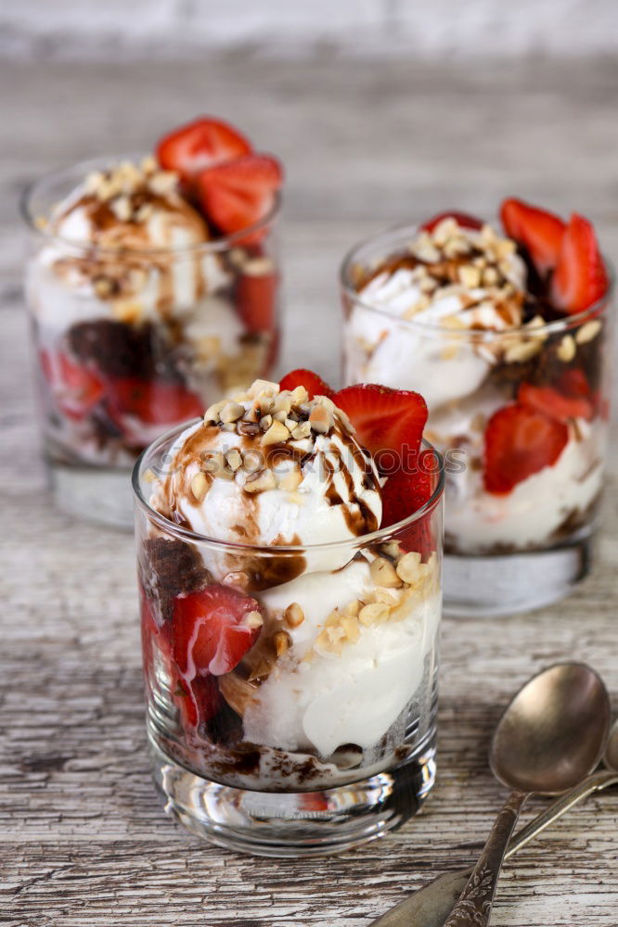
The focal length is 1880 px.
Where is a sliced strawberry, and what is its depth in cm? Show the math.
Location: (409, 502)
Edge pixels: (411, 550), (422, 451)
Size in pixels = √((422 − 411)² + (550 − 451)²) = 100 px
Physical size ≈ 2.5 cm
Distance = focal length × physical size ÷ size in pixels = 1880 × 2.5 ÷ 100 = 47.0 cm
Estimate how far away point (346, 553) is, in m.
0.448
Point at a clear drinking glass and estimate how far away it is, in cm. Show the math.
Location: (293, 682)
Edge pixels: (178, 430), (327, 849)
Size in pixels = √((327 − 178)² + (849 − 430)²) = 445 px
Physical size ≈ 11.0 cm
Distance = focal length × physical size ÷ size in pixels = 1880 × 11.0 ÷ 445 = 46.5 cm
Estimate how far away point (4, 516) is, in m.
0.647
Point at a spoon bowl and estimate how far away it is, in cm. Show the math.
Location: (552, 730)
Edge pixels: (510, 788), (595, 672)
Size in pixels = √((595 − 510)² + (788 − 672)²) = 144 px
Physical size ≈ 4.0 cm
Distance = focal length × physical size ÷ size in pixels = 1880 × 4.0 ÷ 144 = 52.2 cm
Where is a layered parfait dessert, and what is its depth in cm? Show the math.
Location: (290, 590)
Edge pixels: (298, 816), (302, 371)
Size in pixels = √((302 − 298)² + (816 − 371)²) = 445 px
Physical size ≈ 11.0 cm
Distance = focal length × physical size ÷ size in pixels = 1880 × 11.0 ÷ 445 = 46.5 cm
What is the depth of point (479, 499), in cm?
56.6
